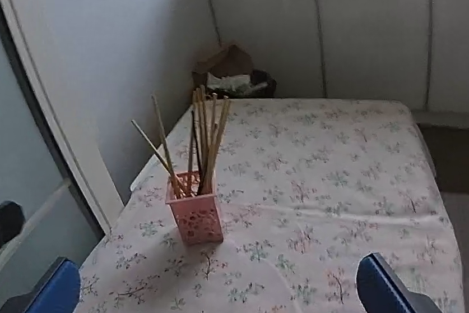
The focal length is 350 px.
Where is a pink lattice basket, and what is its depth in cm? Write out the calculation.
Position in the image: (195, 215)
Edges: (173, 215), (218, 208)
Span in the image = √((218 − 173)² + (215 − 208)²) = 46 px
Real span ≈ 7.1 cm
Distance from the camera = focal length × real span / span in the image = 350 × 7.1 / 46 = 54.0 cm
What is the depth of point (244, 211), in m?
0.60
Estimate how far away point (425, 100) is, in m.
1.10
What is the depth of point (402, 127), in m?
0.70
